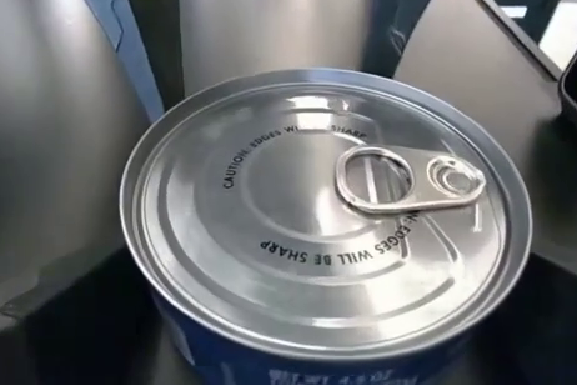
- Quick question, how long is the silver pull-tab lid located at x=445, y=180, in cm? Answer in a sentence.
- Judging from the image, the silver pull-tab lid located at x=445, y=180 is about 3.1 centimetres long.
